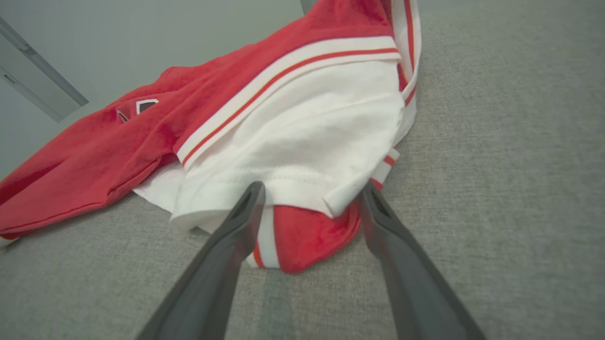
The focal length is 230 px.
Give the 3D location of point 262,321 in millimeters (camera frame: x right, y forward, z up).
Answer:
(-16, 95, -62)

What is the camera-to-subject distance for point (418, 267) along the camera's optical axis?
6.6cm

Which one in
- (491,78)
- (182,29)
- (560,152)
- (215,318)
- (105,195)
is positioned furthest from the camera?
(182,29)

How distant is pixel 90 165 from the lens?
0.555ft

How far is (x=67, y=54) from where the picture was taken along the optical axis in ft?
2.481

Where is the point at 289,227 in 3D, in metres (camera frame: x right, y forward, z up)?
(-0.005, 0.103, -0.025)

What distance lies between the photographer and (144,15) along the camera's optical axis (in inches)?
24.31

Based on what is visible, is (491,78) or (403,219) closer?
(403,219)

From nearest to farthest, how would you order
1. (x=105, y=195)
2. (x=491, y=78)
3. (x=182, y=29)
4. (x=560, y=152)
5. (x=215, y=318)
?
1. (x=215, y=318)
2. (x=560, y=152)
3. (x=491, y=78)
4. (x=105, y=195)
5. (x=182, y=29)

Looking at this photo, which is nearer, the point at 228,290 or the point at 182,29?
the point at 228,290

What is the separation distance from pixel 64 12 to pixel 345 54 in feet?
3.167

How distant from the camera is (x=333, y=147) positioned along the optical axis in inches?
4.22

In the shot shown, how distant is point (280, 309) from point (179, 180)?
10.8cm

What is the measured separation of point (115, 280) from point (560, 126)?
9.81 inches

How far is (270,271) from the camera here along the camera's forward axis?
0.106m

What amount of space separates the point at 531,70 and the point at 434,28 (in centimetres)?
9.8

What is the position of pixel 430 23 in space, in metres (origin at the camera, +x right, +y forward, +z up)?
(0.122, 0.216, 0.138)

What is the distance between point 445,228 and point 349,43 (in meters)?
0.112

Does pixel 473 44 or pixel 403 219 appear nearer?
pixel 403 219

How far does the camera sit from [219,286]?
0.210ft

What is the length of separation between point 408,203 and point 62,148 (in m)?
0.289

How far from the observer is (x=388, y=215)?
0.287ft

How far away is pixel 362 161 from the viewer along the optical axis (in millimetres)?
101
